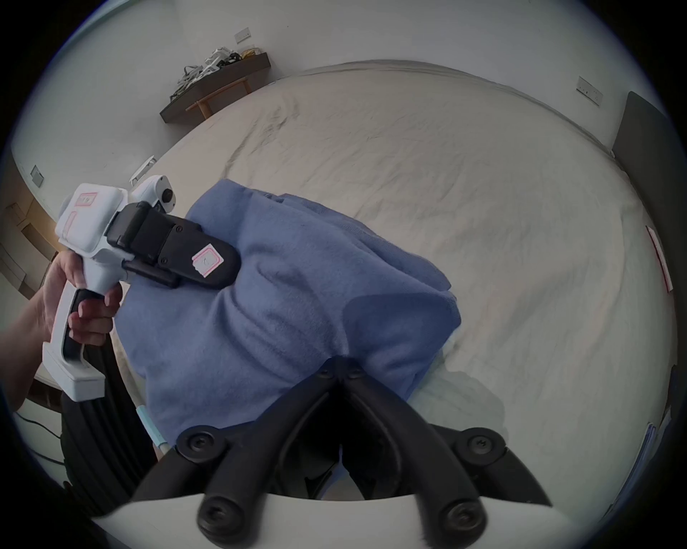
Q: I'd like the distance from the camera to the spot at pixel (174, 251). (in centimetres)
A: ~11.4 centimetres
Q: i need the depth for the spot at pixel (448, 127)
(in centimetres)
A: ~23.5 centimetres
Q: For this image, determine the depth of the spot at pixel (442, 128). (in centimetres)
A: ~23.4 centimetres
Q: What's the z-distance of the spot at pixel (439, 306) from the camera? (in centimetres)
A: ~10.5 centimetres
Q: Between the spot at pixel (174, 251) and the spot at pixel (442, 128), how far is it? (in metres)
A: ~0.364 metres
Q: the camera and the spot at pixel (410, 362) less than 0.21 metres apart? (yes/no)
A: Yes
